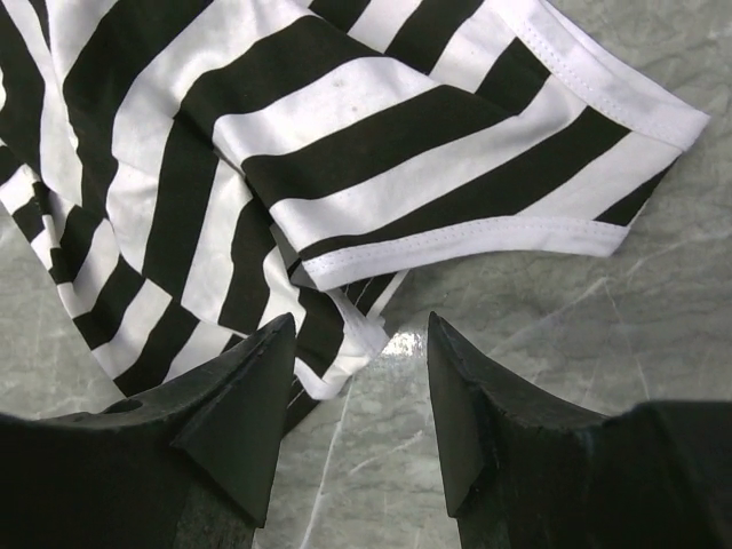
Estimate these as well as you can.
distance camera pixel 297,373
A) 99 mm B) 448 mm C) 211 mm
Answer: C
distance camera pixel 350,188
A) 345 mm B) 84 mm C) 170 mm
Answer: C
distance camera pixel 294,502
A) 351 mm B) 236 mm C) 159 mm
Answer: B
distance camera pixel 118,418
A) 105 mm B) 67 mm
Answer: B
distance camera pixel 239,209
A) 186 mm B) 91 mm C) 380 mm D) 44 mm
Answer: A
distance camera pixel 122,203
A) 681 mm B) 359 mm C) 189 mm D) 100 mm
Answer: C
